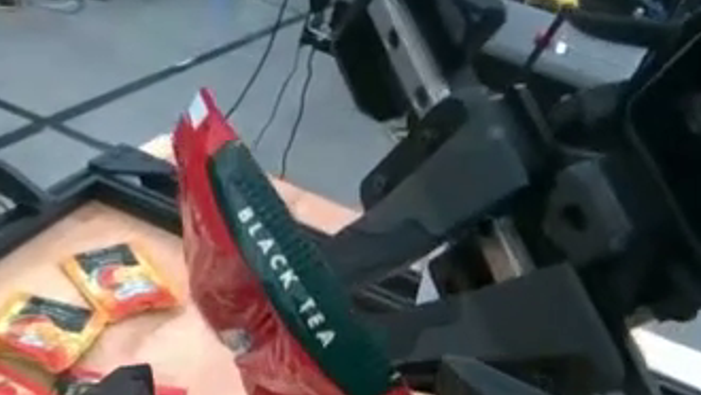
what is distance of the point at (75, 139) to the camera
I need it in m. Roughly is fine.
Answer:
about 2.5 m
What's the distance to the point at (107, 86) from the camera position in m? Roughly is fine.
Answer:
about 3.1 m
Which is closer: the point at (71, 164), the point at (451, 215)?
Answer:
the point at (451, 215)
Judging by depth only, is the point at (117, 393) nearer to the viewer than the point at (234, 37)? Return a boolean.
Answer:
true
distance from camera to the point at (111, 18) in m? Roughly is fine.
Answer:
about 4.0 m
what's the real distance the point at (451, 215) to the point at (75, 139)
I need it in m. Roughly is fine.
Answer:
about 2.6 m
